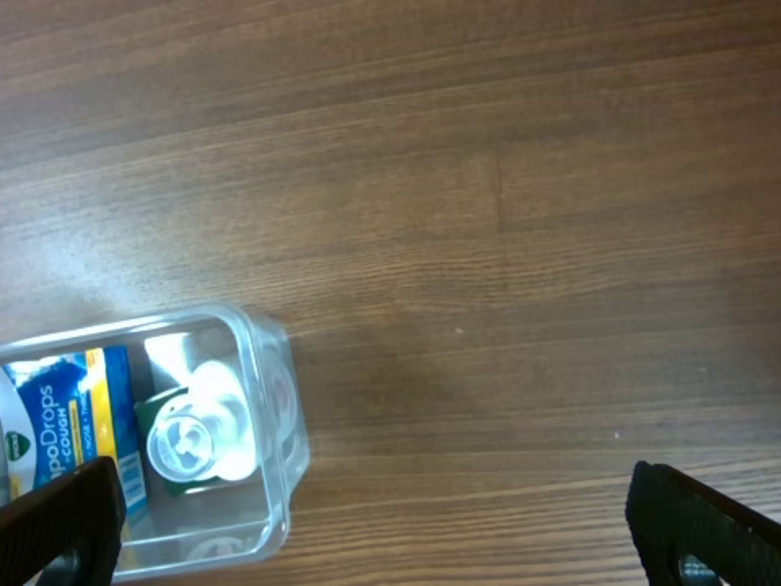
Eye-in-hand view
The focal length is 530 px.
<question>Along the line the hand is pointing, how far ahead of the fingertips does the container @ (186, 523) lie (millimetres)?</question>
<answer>The container @ (186, 523) is 194 mm ahead.</answer>
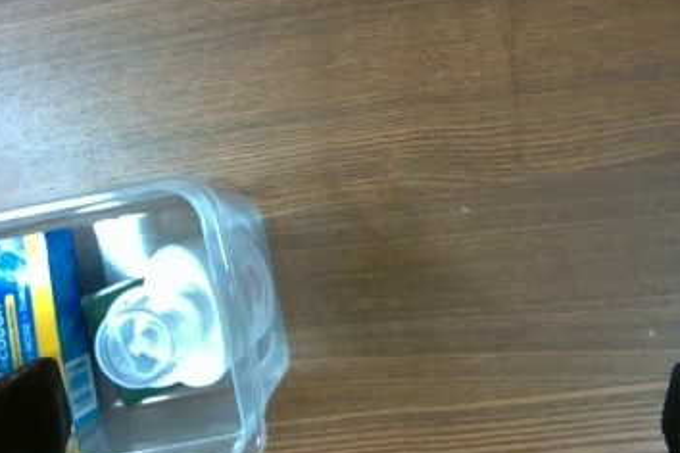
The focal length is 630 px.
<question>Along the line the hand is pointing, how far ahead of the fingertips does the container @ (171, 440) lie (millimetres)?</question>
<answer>The container @ (171, 440) is 192 mm ahead.</answer>
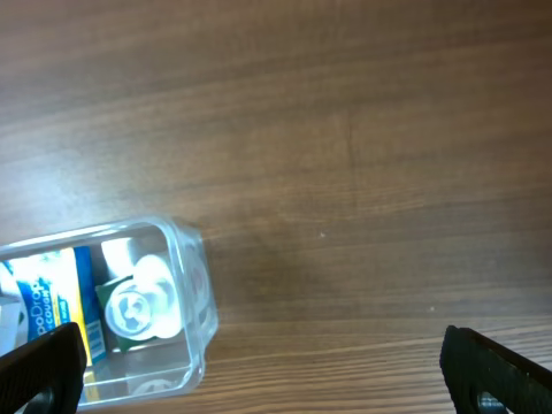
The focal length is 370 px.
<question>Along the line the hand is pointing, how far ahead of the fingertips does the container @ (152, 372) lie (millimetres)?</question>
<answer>The container @ (152, 372) is 191 mm ahead.</answer>
